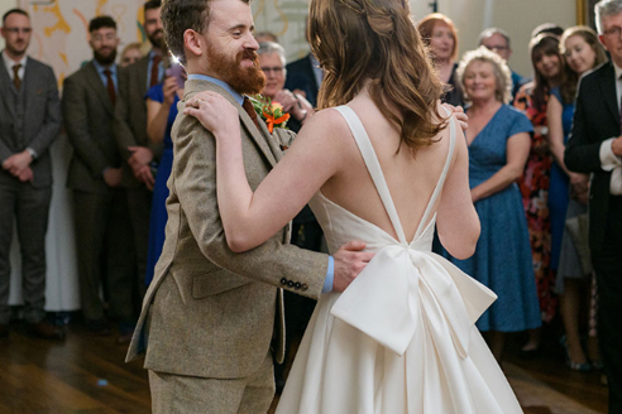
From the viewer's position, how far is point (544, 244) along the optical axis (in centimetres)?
561

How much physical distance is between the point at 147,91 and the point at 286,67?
1058mm

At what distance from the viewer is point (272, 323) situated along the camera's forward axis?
7.34 ft

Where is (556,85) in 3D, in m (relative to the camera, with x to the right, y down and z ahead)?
(1.44, -0.72, 5.62)

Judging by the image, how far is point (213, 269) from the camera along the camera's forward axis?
2.10m

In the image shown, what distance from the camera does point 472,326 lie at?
2.07 m

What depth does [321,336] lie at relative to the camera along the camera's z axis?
2.02 m

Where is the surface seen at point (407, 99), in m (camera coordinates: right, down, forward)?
(0.20, -0.22, 1.93)

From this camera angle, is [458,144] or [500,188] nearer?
[458,144]

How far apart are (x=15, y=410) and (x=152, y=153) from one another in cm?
212

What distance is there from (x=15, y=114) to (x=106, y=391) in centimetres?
228

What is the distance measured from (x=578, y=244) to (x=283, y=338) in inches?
128

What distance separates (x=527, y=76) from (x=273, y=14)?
205 centimetres

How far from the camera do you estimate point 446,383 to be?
6.45 ft

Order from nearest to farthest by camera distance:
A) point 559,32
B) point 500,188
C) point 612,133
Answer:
point 612,133 < point 500,188 < point 559,32

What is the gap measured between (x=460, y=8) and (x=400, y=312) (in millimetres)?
6421

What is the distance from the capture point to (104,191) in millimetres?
6435

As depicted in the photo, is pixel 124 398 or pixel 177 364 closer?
pixel 177 364

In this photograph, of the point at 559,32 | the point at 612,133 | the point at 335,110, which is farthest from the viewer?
the point at 559,32

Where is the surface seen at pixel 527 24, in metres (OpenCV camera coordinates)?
(1.68, -1.42, 7.42)

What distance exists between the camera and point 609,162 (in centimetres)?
395

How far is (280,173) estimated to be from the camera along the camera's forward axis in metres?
1.90

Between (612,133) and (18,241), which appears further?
(18,241)
